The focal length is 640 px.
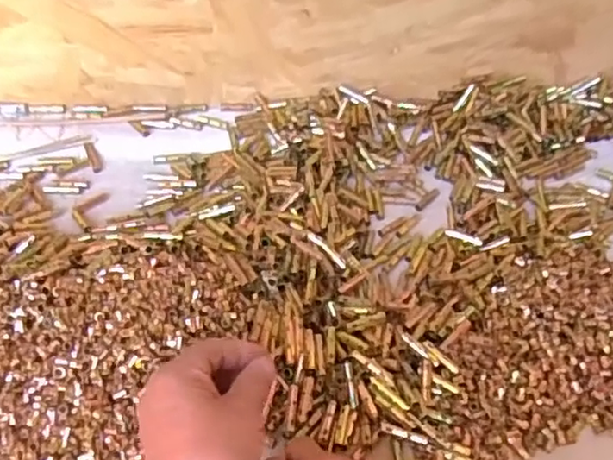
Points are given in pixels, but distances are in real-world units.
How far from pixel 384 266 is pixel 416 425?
0.18m

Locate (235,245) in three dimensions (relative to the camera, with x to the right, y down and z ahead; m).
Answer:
(-0.069, 0.016, 0.623)

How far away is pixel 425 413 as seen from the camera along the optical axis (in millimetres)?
518

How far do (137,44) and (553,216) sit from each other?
50.9cm

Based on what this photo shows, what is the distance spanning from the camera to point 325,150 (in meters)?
0.73

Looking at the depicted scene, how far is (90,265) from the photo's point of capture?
0.60m

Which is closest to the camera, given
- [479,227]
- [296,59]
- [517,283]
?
[517,283]

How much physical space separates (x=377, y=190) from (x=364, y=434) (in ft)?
1.04

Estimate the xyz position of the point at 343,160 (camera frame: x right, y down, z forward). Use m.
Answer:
(0.043, -0.081, 0.755)

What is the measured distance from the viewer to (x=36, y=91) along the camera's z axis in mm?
781

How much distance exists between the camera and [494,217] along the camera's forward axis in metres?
0.71

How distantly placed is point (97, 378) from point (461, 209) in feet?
1.41

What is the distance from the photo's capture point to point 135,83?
0.79 meters

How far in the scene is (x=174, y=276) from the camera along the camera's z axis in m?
0.58

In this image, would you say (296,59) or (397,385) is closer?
(397,385)

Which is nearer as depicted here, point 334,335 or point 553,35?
point 334,335

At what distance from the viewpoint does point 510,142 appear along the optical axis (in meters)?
0.80

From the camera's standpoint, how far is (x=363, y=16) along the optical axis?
0.76m

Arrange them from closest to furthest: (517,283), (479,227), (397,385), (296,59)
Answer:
1. (397,385)
2. (517,283)
3. (479,227)
4. (296,59)

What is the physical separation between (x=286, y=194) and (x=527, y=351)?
30.0cm

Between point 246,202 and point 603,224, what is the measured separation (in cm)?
39.4

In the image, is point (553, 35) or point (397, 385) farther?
point (553, 35)

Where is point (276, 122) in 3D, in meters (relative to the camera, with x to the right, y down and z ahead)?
(-0.037, -0.130, 0.797)
